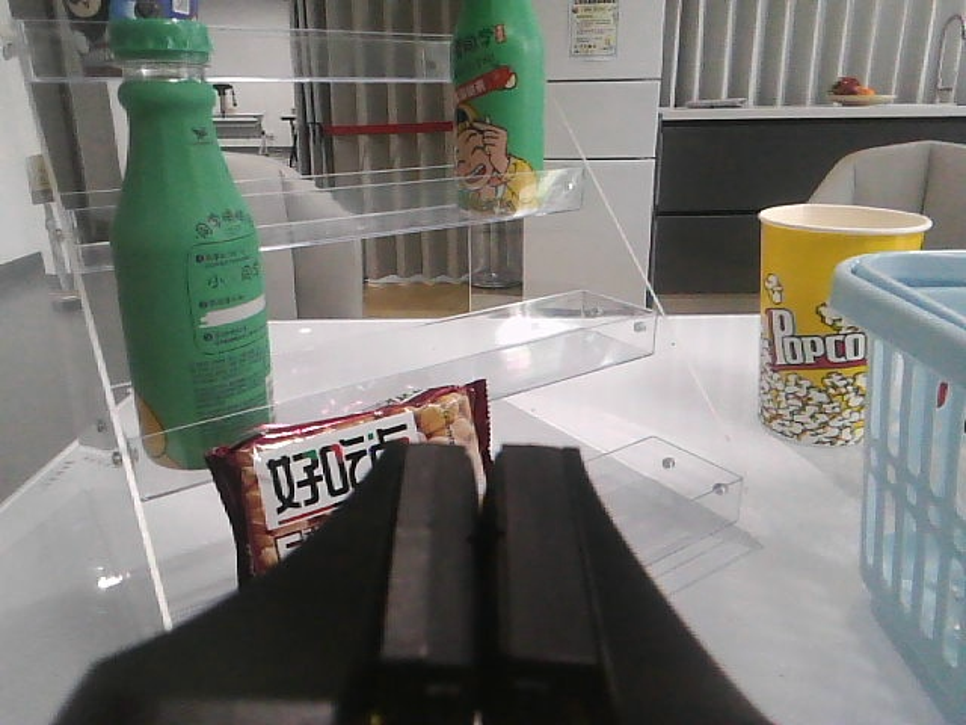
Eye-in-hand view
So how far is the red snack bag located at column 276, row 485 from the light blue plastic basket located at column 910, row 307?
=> My estimate is 27.7 centimeters.
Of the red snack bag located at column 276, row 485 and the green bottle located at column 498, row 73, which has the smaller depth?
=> The red snack bag is closer.
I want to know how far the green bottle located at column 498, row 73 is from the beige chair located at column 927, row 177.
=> roughly 148.5 centimeters
